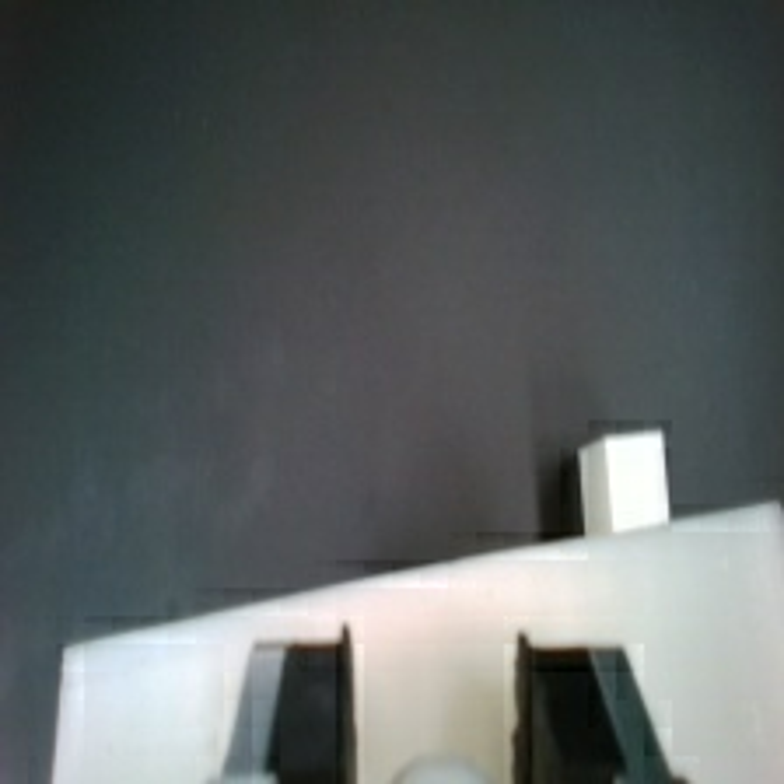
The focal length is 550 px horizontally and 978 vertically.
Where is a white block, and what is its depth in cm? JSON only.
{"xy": [621, 477], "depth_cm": 19.5}
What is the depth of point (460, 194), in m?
0.237
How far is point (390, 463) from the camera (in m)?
0.226
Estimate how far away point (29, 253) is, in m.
0.236
